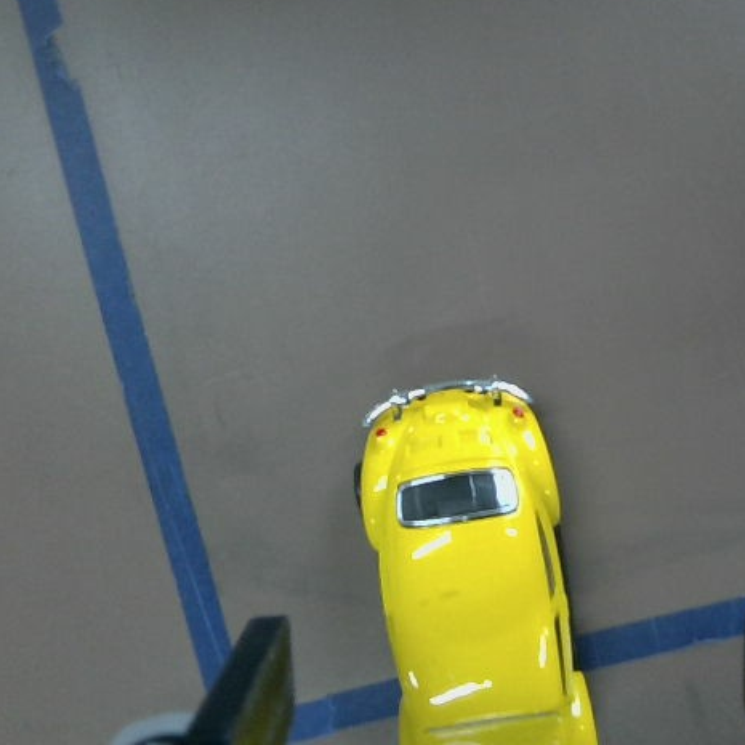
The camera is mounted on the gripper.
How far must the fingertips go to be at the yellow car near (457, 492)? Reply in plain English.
3.2 centimetres, roughly.
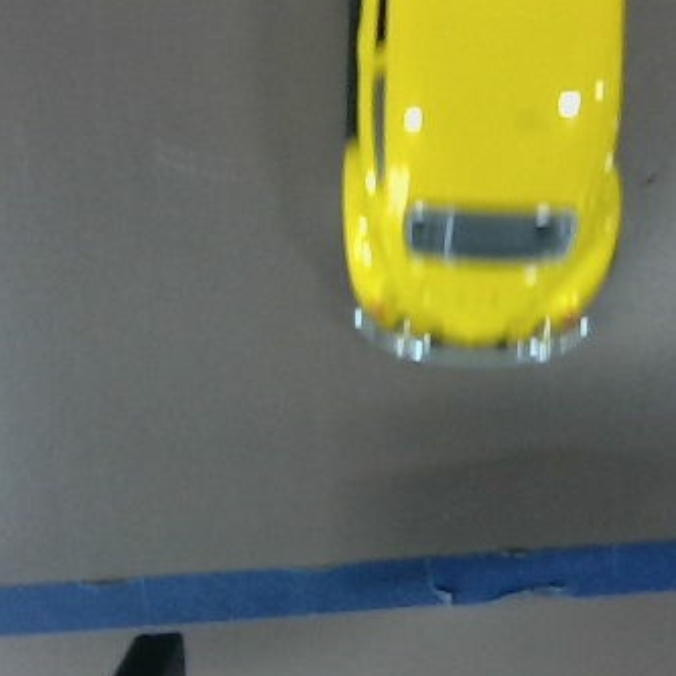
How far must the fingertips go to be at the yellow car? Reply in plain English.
9.4 centimetres, roughly.
